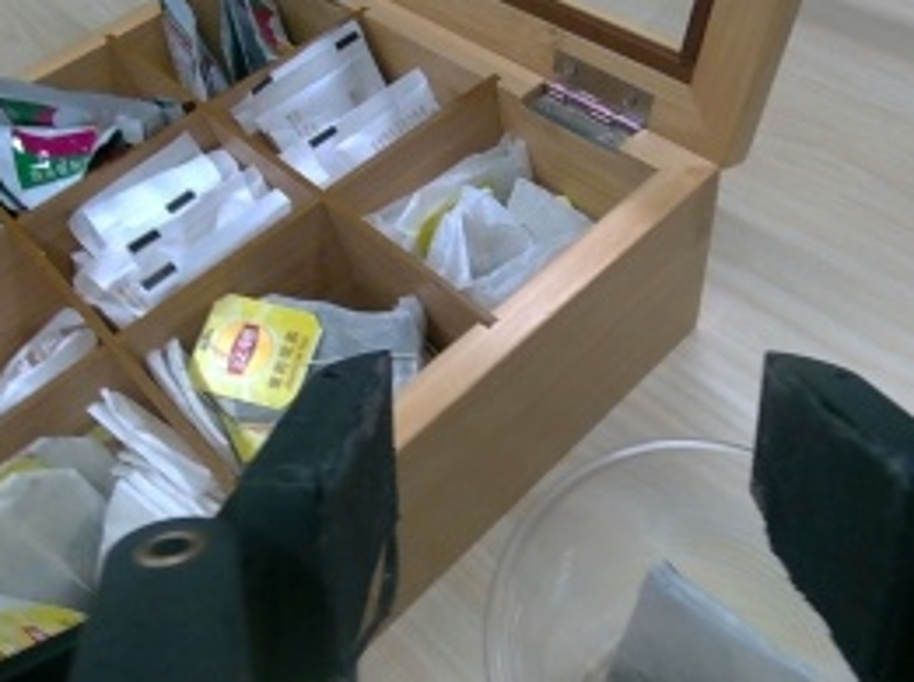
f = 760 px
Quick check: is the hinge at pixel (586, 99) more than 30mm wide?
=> nope
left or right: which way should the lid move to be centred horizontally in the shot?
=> left
